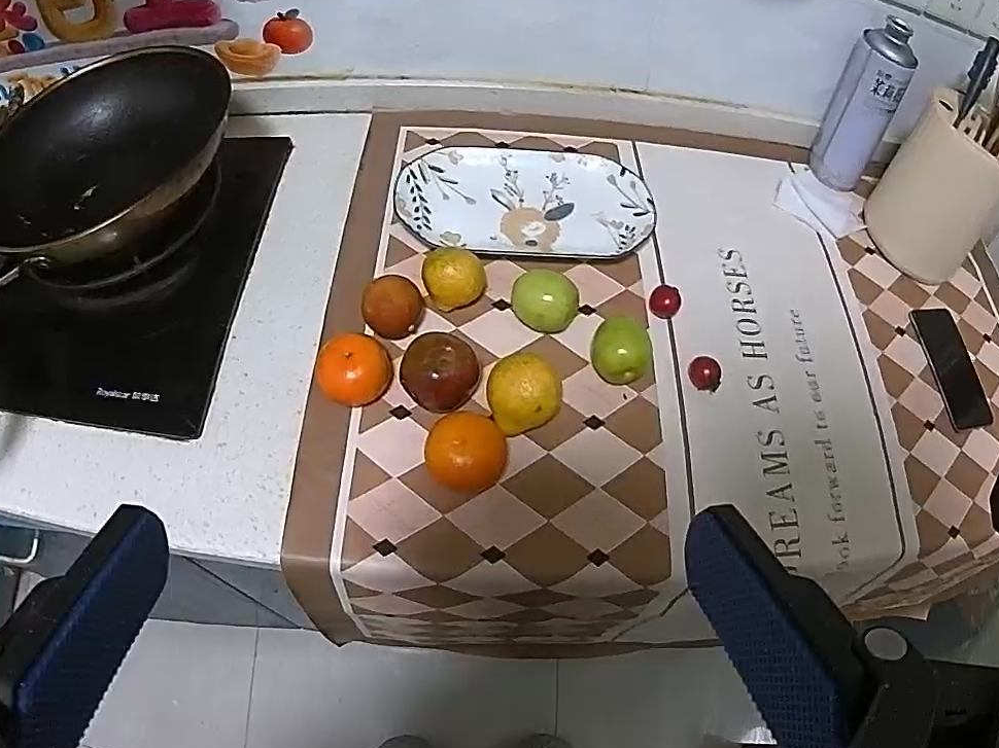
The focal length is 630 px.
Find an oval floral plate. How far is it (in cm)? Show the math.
Pixel: (484, 199)
Edge pixels: (393, 196), (654, 208)
Size in pixels = √((654 - 393)² + (208 - 196)²) = 261 px
True size ≈ 28.3 cm
Depth = focal length × true size / size in pixels = 630 × 28.3 / 261 = 68.3 cm
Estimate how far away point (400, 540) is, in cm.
47.7
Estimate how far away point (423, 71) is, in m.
0.748
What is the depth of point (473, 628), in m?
0.565
